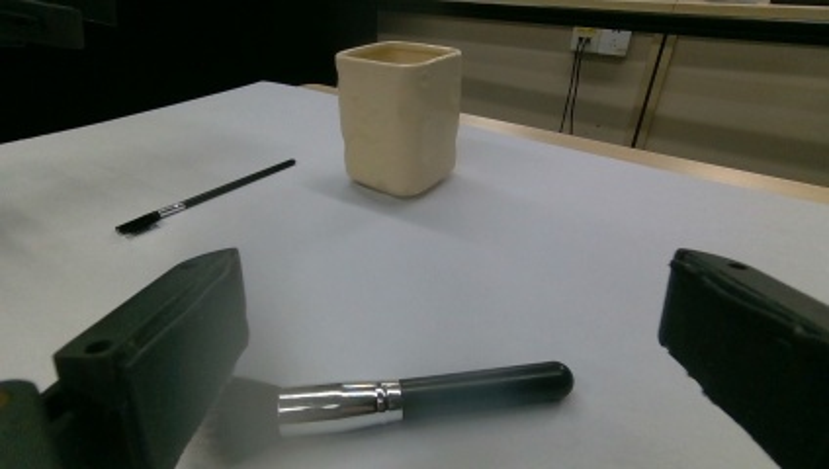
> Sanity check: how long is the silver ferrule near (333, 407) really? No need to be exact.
~2 inches
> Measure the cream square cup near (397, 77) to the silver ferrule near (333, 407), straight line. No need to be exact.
~9 inches
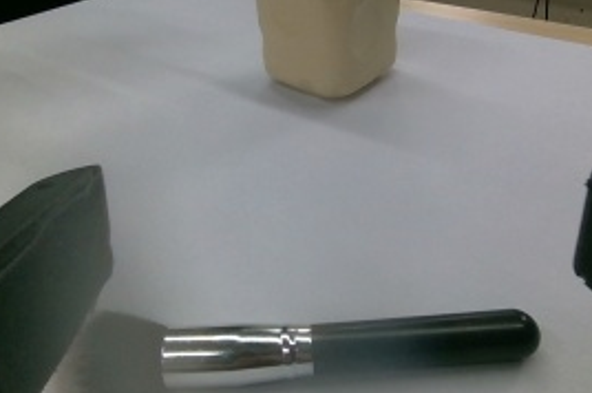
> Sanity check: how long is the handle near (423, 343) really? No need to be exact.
~3 inches
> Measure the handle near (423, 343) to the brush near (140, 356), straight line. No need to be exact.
~4 inches
